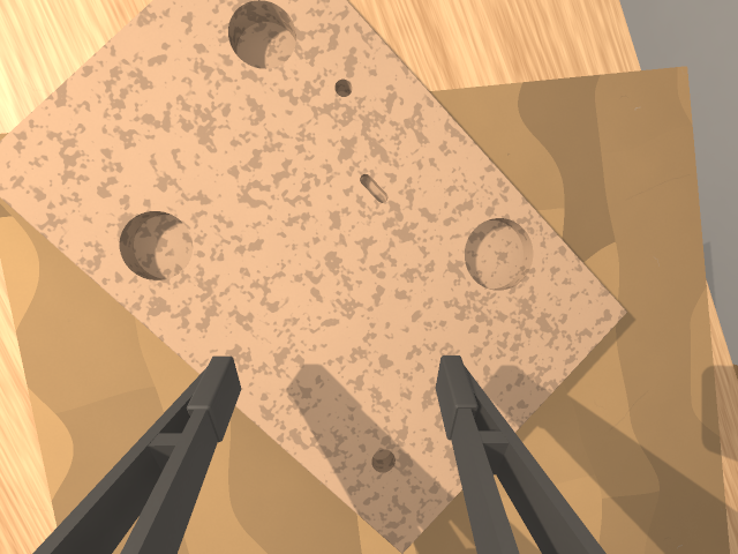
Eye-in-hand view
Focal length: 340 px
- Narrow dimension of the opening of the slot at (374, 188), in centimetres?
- 0.4cm
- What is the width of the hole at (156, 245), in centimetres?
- 2.4cm
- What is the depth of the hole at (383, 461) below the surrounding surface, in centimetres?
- 0.9cm
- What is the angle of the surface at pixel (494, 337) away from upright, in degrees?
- 90°
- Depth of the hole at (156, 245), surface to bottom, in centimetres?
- 0.8cm
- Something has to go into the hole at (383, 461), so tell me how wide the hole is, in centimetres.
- 0.9cm
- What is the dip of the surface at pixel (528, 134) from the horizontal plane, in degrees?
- 0°
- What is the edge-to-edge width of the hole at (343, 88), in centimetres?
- 0.6cm
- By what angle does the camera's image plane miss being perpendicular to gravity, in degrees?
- 7°
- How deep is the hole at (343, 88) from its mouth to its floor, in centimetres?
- 0.9cm
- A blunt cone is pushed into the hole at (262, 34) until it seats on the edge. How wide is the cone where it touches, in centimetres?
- 2.3cm
